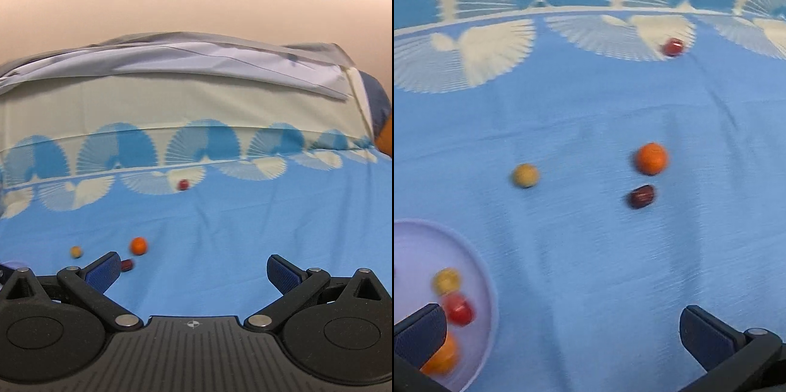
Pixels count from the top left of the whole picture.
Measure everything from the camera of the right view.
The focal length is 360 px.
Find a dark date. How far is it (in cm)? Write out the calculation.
Pixel: (641, 196)
Endpoints: (627, 203), (655, 192)
Apparent size = √((655 − 627)² + (203 − 192)²) = 30 px
Real size ≈ 3.3 cm
Depth = focal length × real size / apparent size = 360 × 3.3 / 30 = 39.6 cm
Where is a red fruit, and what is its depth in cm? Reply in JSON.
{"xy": [673, 47], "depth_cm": 52.2}
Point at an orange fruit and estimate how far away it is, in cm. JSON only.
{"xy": [651, 158], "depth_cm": 40.2}
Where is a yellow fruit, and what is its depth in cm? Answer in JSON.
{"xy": [524, 176], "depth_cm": 39.6}
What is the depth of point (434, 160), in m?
0.421
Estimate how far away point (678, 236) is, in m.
0.374
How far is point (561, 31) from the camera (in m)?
0.551
